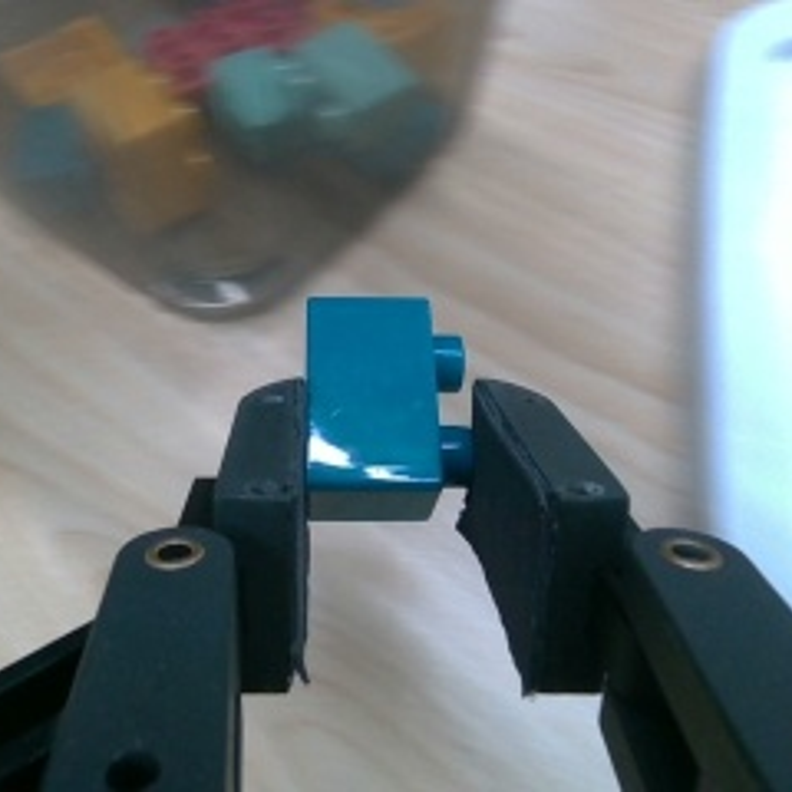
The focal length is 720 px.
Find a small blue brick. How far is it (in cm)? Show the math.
Pixel: (384, 367)
Opposite edges: (308, 409), (437, 409)
Apparent size = 437 - 308 = 129 px
Physical size ≈ 1.7 cm
Distance = focal length · physical size / apparent size = 720 · 1.7 / 129 = 9.5 cm
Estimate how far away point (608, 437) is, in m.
0.170
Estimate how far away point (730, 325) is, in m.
0.173
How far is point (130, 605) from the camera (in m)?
0.062
